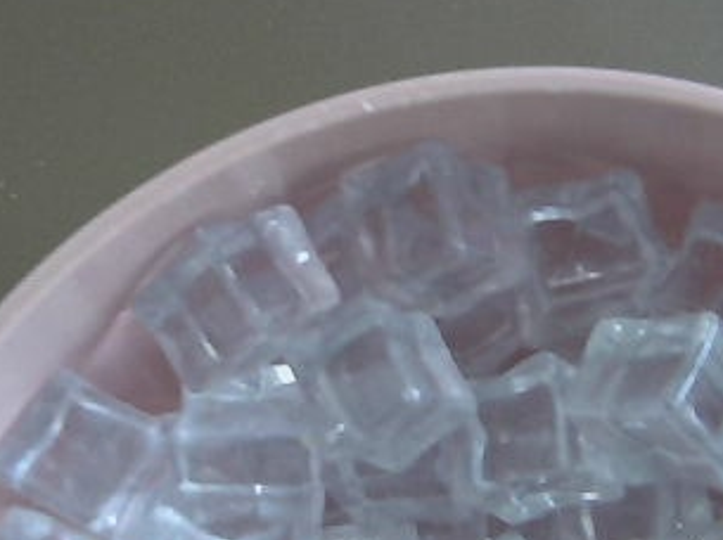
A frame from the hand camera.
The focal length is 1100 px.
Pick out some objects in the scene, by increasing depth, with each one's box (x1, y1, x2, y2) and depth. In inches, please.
- clear plastic ice cube: [133, 206, 339, 391], 7.0 in
- clear plastic ice cube: [517, 171, 668, 355], 7.2 in
- clear plastic ice cube: [287, 298, 481, 471], 7.3 in
- clear plastic ice cube: [474, 353, 621, 523], 7.4 in

